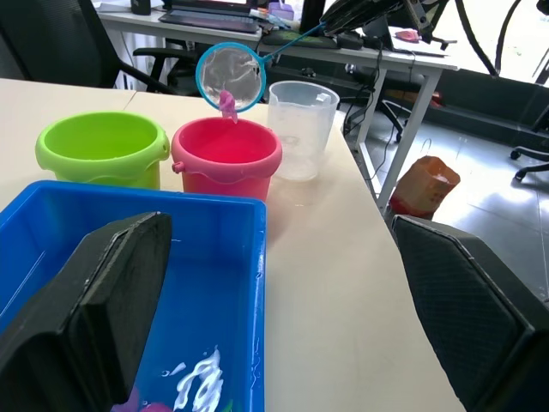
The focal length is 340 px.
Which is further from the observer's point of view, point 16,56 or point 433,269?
point 16,56

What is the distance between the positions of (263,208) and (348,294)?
0.121 metres

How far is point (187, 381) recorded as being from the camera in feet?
0.719

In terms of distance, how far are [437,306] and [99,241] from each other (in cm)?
7.7

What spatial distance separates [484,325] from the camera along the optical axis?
0.064m

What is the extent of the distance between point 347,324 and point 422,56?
3.737 feet

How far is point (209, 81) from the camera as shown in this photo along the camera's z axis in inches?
14.51

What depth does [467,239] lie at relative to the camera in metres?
0.074

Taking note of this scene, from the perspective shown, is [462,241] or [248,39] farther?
[248,39]

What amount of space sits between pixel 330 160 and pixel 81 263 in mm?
489

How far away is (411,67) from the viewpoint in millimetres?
1107

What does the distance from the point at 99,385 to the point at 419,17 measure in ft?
1.362

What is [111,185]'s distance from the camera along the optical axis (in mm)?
285

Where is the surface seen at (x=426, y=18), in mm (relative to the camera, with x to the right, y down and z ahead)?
(164, -199, 354)

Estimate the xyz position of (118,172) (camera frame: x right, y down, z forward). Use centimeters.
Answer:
(-13.2, -2.9, 28.8)

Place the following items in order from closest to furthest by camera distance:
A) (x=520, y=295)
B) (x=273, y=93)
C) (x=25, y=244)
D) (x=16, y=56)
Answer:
(x=520, y=295), (x=25, y=244), (x=273, y=93), (x=16, y=56)

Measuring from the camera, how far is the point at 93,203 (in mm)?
281

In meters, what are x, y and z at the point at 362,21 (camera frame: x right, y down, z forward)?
(0.101, -0.207, 0.373)

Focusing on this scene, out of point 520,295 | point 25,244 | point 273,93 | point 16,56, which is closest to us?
point 520,295

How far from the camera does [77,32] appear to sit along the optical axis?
107.8 cm

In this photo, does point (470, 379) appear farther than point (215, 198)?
No

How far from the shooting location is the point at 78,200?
0.910 feet

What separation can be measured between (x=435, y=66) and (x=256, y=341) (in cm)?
119.5
